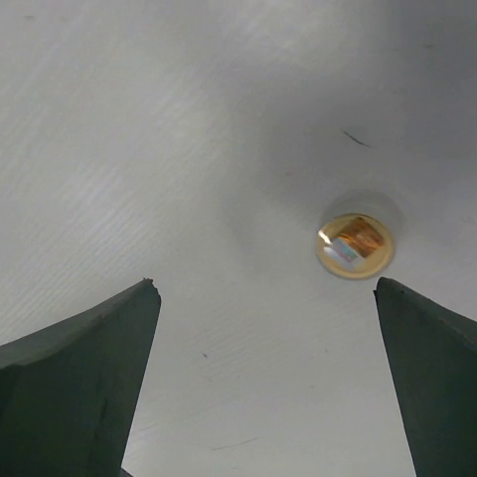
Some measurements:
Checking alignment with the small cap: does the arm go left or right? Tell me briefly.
Right, as far as I can tell.

